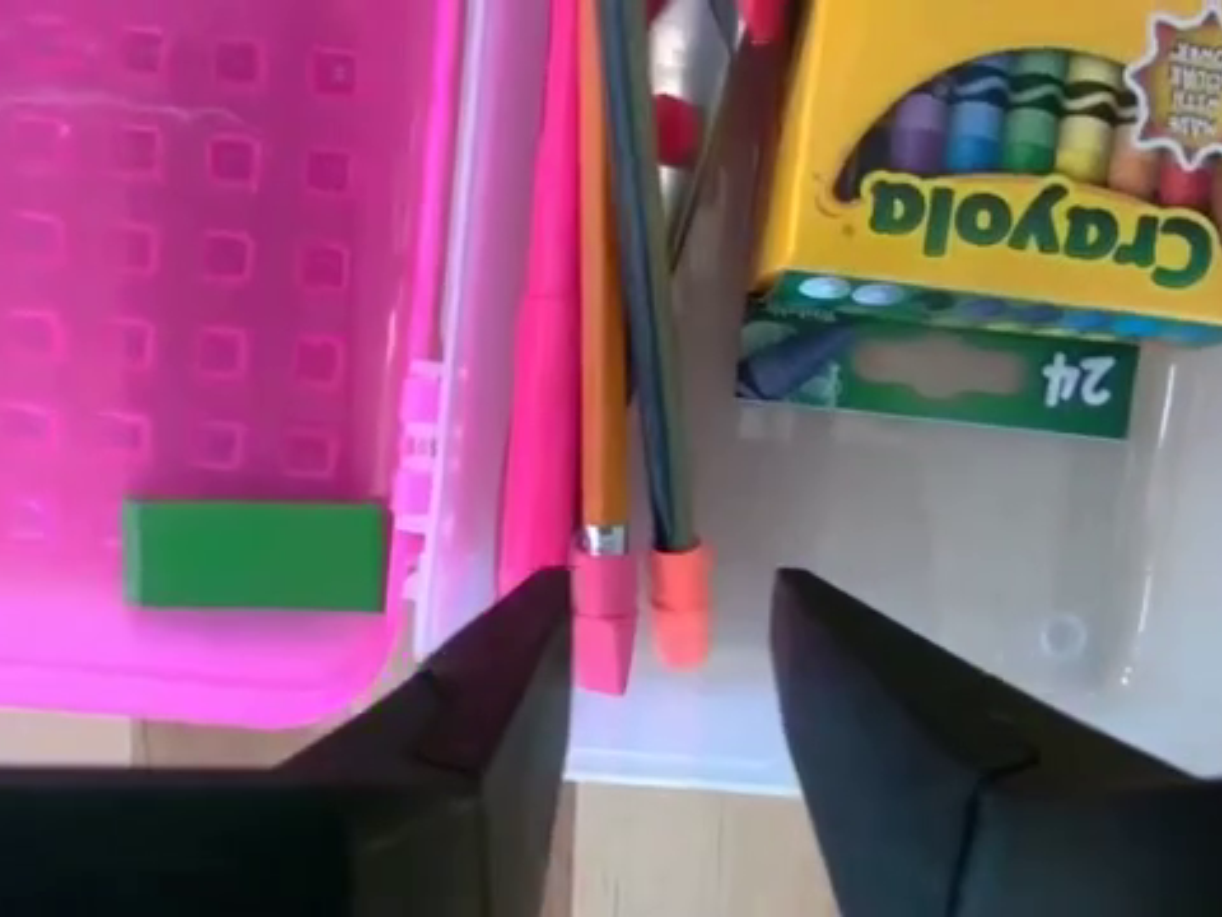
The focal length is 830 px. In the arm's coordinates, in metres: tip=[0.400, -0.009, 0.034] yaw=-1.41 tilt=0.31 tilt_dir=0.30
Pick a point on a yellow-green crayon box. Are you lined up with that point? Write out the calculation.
Yellow-green crayon box: pixel (1032, 156)
Spot straight below the gripper: (684, 588)
Gap right in the image ≈ 0.049 m
Gap up in the image ≈ 0.062 m
Image right, in the arm's axes = (cos(yaw), sin(yaw)) = (cos(-1.41), sin(-1.41)) = (0.160, -0.987)
Image up, in the arm's axes = (-sin(yaw), cos(yaw)) = (0.987, 0.160)
Move = gap right · image right + gap up · image up = 0.049 · (0.160, -0.987) + 0.062 · (0.987, 0.160) = (0.069, -0.038) m
New position = tip + move = (0.400, -0.009) + (0.069, -0.038) = (0.469, -0.047) m
Distance to move = √(0.069² + (-0.038)²) = 0.079 m
Lined up (within 0.02 m)? 0.079 ≥ 0.02, so no
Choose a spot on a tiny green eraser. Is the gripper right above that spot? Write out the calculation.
Tiny green eraser: pixel (217, 551)
Spot straight below the gripper: (684, 588)
Gap right in the image ≈ -0.083 m
Gap up in the image ≈ 0.003 m
Image right, in the arm's axes = (cos(yaw), sin(yaw)) = (cos(-1.41), sin(-1.41)) = (0.160, -0.987)
Image up, in the arm's axes = (-sin(yaw), cos(yaw)) = (0.987, 0.160)
Move = gap right · image right + gap up · image up = -0.083 · (0.160, -0.987) + 0.003 · (0.987, 0.160) = (-0.010, 0.082) m
New position = tip + move = (0.400, -0.009) + (-0.010, 0.082) = (0.390, 0.073) m
Distance to move = √((-0.010)² + 0.082²) = 0.083 m
Lined up (within 0.02 m)? 0.083 ≥ 0.02, so no
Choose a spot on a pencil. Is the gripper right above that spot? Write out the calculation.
Pencil: pixel (602, 561)
Spot straight below the gripper: (684, 588)
Gap right in the image ≈ -0.013 m
Gap up in the image ≈ 0.004 m
Image right, in the arm's axes = (cos(yaw), sin(yaw)) = (cos(-1.41), sin(-1.41)) = (0.160, -0.987)
Image up, in the arm's axes = (-sin(yaw), cos(yaw)) = (0.987, 0.160)
Move = gap right · image right + gap up · image up = -0.013 · (0.160, -0.987) + 0.004 · (0.987, 0.160) = (0.002, 0.013) m
New position = tip + move = (0.400, -0.009) + (0.002, 0.013) = (0.402, 0.004) m
Distance to move = √(0.002² + 0.013²) = 0.013 m
Lined up (within 0.02 m)? 0.013 < 0.02, so yes
